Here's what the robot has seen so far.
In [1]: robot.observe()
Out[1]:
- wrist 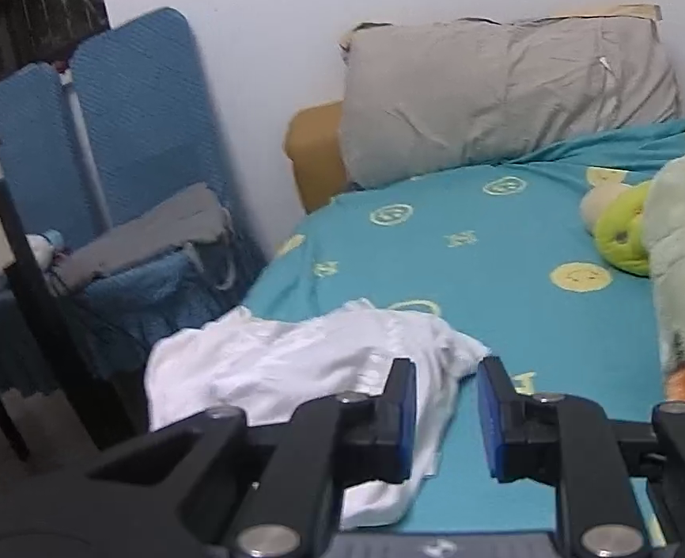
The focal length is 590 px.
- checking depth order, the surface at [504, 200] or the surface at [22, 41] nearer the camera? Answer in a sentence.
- It's the surface at [504, 200].
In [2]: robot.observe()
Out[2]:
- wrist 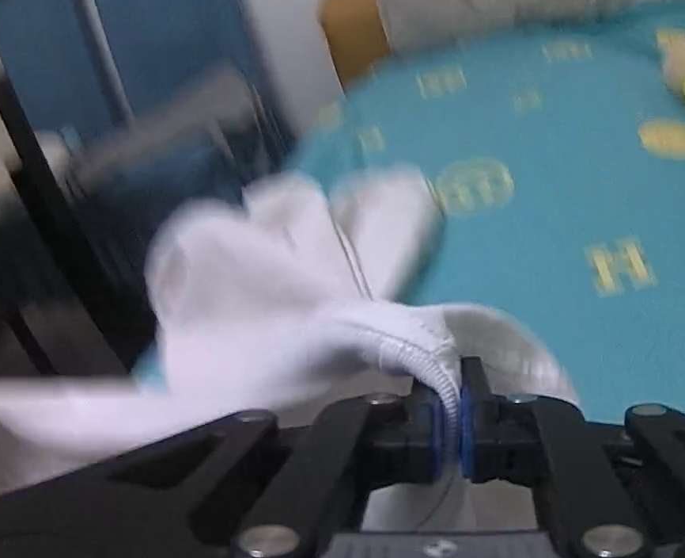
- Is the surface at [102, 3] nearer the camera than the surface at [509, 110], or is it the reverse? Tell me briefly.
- the surface at [509, 110]
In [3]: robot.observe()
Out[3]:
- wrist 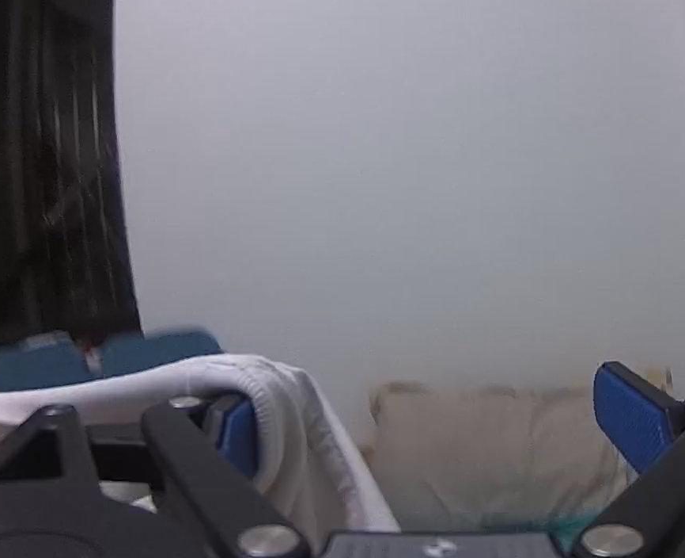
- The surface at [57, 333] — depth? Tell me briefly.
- Looks like 166.4 centimetres.
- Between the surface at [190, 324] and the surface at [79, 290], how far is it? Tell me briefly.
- approx 45.6 centimetres
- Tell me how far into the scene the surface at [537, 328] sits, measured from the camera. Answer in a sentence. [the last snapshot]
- The surface at [537, 328] sits about 134.2 centimetres away.
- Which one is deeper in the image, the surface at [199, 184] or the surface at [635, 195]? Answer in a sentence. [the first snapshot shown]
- That would be the surface at [199, 184].
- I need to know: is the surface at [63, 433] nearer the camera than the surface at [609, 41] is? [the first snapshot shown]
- no
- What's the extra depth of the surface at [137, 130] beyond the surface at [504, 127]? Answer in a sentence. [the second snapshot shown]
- It's 56.2 centimetres farther away.
